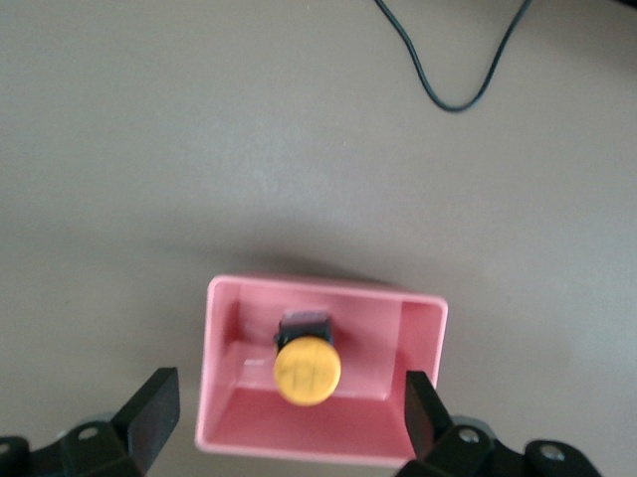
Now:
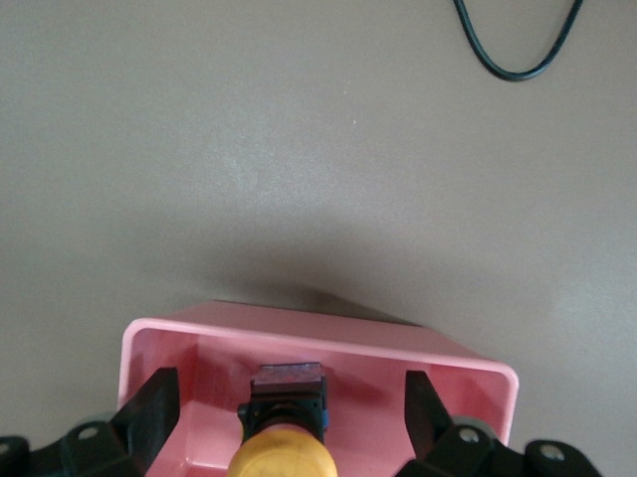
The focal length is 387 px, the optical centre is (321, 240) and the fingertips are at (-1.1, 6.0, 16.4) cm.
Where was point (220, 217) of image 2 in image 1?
[252, 212]
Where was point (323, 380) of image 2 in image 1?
[328, 321]
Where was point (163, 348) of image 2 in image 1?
[226, 298]
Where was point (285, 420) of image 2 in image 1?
[306, 337]
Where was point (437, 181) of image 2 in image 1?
[403, 184]
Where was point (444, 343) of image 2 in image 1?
[405, 289]
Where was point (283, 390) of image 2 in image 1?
[302, 324]
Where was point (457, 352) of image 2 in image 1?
[412, 293]
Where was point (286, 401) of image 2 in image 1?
[305, 330]
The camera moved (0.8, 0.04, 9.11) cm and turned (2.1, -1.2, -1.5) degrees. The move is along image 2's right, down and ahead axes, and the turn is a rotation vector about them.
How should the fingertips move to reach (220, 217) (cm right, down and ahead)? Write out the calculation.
Same point in image 1: (252, 212)
Lens distortion: small
Without the rotation = (252, 212) rotated by (-2.1, 1.2, 1.5) degrees = (261, 225)
Shift in x = 261 - 220 = 41 px
Pixels from centre = 261 - 321 = -60 px
Depth = (focal length × move right - pixels from centre × move ahead) / shift = (387 × 0.8 - (-60) × 9.11) / 41 = (309.6 - (-546.6)) / 41 = 856.2 / 41 = 20.9 cm
Right of the camera = (x - centre x) × depth / focal length = (220 - 321) × 20.9 / 387 = -5.5 cm
Down from the camera = (y - centre y) × depth / focal length = (217 - 240) × 20.9 / 387 = -1.2 cm
From the fingertips = (right, down, depth) - fingertips = (-5.5, -1.2, 20.9) - (-1.1, 6.0, 16.4) = (-4.4, -7.2, 4.5) cm
If I closed now, would that point be between the fingertips? no
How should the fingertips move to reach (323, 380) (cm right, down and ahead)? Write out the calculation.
Same point in image 1: (328, 321)
Lens distortion: small
Without the rotation = (328, 321) rotated by (-2.1, 1.2, 1.5) degrees = (334, 336)
Shift in y = 336 - 380 = -44 px
Pixels from centre = 336 - 240 = 96 px
Depth = (focal length × move down - pixels from centre × move ahead) / shift = (387 × 0.04 - 96 × 9.11) / (-44) = (15.48 - 874.56) / (-44) = -859.08 / (-44) = 19.5 cm
Right of the camera = (x - centre x) × depth / focal length = (323 - 321) × 19.5 / 387 = 0.1 cm
Down from the camera = (y - centre y) × depth / focal length = (380 - 240) × 19.5 / 387 = 7.1 cm
From the fingertips = (right, down, depth) - fingertips = (0.1, 7.1, 19.5) - (-1.1, 6.0, 16.4) = (1.2, 1.1, 3.1) cm
If I closed now, would that point be between the fingertips? no
